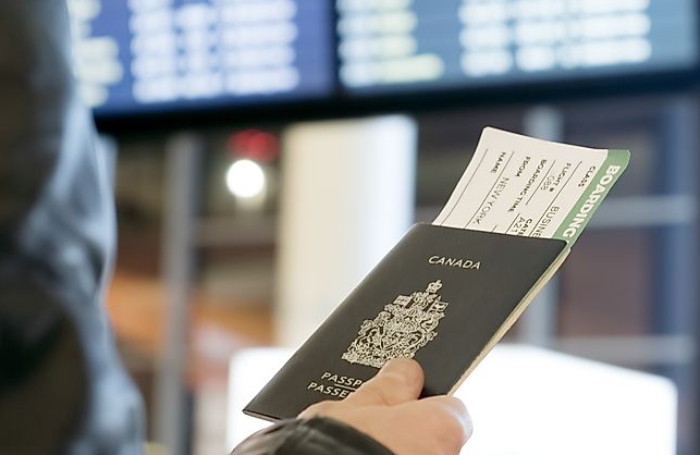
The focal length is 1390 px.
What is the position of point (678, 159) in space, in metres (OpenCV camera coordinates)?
(1.52, -0.31, 6.42)

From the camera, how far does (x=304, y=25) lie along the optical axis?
204cm

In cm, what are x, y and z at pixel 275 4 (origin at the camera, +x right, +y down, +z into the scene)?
(-11, -33, 205)

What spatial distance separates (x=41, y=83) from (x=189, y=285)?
22.9ft

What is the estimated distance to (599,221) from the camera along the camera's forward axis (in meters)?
6.62

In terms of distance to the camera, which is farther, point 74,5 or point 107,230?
point 74,5

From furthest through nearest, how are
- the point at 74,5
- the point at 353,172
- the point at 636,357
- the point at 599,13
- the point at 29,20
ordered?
the point at 636,357 → the point at 353,172 → the point at 74,5 → the point at 599,13 → the point at 29,20

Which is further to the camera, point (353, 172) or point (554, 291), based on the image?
point (554, 291)

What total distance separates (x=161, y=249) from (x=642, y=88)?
598 cm

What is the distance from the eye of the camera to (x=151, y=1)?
2.16 meters

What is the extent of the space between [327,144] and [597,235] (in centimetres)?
300

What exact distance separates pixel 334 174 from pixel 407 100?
180 centimetres

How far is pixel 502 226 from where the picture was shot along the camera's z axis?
0.82m

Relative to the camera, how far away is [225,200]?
7488 millimetres

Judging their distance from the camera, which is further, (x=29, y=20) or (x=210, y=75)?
(x=210, y=75)

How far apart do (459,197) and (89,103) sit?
1.42 meters

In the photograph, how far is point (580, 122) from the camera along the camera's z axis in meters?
6.77

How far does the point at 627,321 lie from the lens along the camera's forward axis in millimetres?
6469

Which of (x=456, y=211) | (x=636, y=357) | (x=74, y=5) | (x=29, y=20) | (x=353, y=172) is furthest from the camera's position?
(x=636, y=357)

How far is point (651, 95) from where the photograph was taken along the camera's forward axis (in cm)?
180

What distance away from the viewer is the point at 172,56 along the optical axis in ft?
6.98

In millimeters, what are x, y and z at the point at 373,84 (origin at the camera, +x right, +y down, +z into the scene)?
(34, -203, 1967)

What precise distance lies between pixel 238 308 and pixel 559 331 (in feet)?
6.30
